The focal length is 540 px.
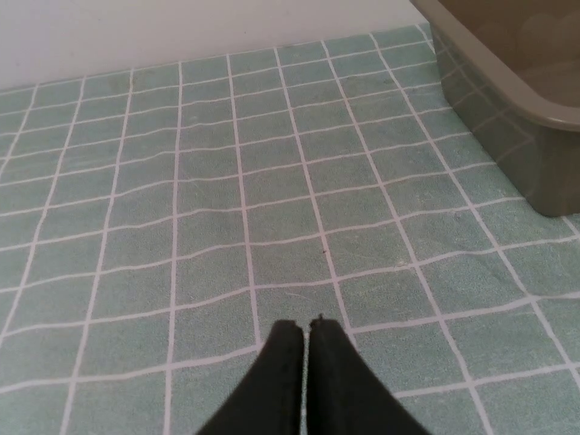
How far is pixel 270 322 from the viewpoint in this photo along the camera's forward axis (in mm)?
289

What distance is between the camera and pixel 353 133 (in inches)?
16.47

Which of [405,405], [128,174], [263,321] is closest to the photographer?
[405,405]

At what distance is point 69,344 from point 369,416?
0.824 feet

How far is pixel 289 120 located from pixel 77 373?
0.828 ft

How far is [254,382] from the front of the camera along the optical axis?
0.088 m

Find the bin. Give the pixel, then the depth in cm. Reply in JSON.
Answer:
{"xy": [515, 96], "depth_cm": 26.7}

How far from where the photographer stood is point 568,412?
0.778 feet

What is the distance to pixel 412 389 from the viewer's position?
0.252 m

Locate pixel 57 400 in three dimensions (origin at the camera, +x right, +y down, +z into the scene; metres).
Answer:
(-0.113, 0.089, 0.265)

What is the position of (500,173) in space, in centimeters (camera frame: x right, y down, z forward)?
(14.0, -2.9, 36.3)

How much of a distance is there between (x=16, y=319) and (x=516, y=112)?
287 millimetres

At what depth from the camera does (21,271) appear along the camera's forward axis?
0.335 metres

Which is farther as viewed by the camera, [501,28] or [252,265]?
[501,28]

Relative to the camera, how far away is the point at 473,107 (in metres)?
0.367

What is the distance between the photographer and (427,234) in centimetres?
32.7

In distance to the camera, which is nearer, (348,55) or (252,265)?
(252,265)

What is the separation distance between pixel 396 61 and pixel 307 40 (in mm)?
104
